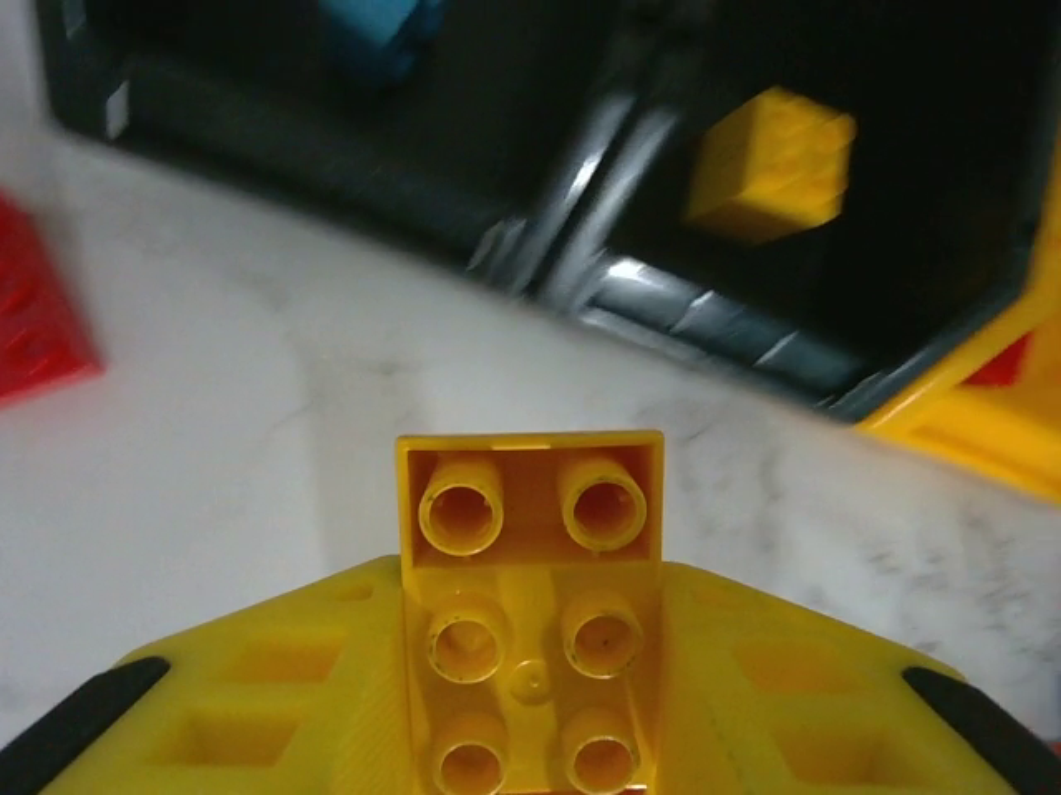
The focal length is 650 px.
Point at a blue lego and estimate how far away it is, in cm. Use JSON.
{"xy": [373, 37], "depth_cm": 16.7}
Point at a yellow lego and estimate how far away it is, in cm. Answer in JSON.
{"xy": [771, 166], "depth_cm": 19.0}
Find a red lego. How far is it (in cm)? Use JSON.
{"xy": [45, 348], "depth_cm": 15.5}
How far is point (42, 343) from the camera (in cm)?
15.5
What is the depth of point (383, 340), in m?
0.199
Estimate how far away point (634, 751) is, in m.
0.079
